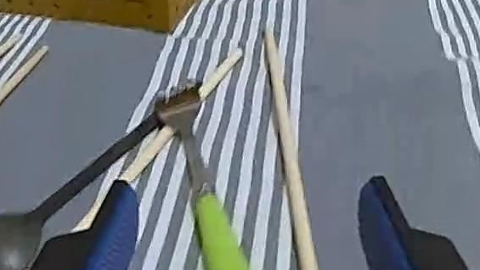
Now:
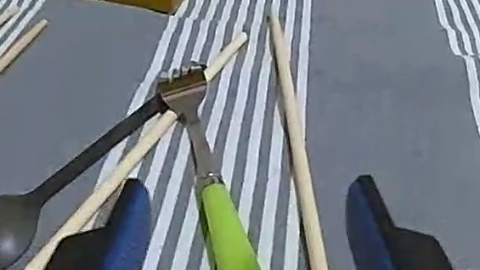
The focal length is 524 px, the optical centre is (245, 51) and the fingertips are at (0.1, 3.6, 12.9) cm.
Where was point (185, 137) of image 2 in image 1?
[181, 152]
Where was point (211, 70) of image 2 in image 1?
[206, 88]
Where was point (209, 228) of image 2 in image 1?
[203, 238]
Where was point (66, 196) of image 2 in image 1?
[67, 212]
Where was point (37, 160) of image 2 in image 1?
[40, 181]
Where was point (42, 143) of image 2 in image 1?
[44, 165]
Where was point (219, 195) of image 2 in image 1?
[212, 206]
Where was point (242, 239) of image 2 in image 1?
[234, 248]
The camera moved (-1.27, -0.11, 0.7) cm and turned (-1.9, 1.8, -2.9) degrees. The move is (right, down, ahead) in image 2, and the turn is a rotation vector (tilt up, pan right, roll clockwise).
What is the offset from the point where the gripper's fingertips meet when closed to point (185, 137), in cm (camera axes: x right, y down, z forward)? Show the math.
In image 1: (181, 152)
Lens distortion: small
Without the rotation = (181, 152) rotated by (1.9, -1.8, 2.9) degrees = (160, 131)
Shift in x = 160 - 185 = -25 px
Pixels from centre = 160 - 245 = -85 px
Depth = (focal length * move right - pixels from centre * move ahead) / shift = (524 * (-1.27) - (-85) * 0.7) / (-25) = (-665.48 - (-59.5)) / (-25) = -605.98 / (-25) = 24.2 cm
Right of the camera = (x - centre x) * depth / focal length = (185 - 245) * 24.2 / 524 = -2.8 cm
Down from the camera = (y - centre y) * depth / focal length = (137 - 51) * 24.2 / 524 = 4.0 cm
Offset = (right, down, depth) - fingertips = (-2.8, 4.0, 24.2) - (0.1, 3.6, 12.9) = (-2.9, 0.4, 11.3) cm
Is that point where the fingertips would close? no
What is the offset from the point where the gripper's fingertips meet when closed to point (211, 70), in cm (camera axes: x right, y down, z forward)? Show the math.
In image 1: (206, 88)
Lens distortion: small
Without the rotation = (206, 88) rotated by (1.9, -1.8, 2.9) degrees = (188, 68)
Shift in x = 188 - 211 = -23 px
Pixels from centre = 188 - 245 = -57 px
Depth = (focal length * move right - pixels from centre * move ahead) / shift = (524 * (-1.27) - (-57) * 0.7) / (-23) = (-665.48 - (-39.9)) / (-23) = -625.58 / (-23) = 27.2 cm
Right of the camera = (x - centre x) * depth / focal length = (211 - 245) * 27.2 / 524 = -1.8 cm
Down from the camera = (y - centre y) * depth / focal length = (70 - 51) * 27.2 / 524 = 1.0 cm
Offset = (right, down, depth) - fingertips = (-1.8, 1.0, 27.2) - (0.1, 3.6, 12.9) = (-1.9, -2.6, 14.3) cm
Is that point where the fingertips would close? no
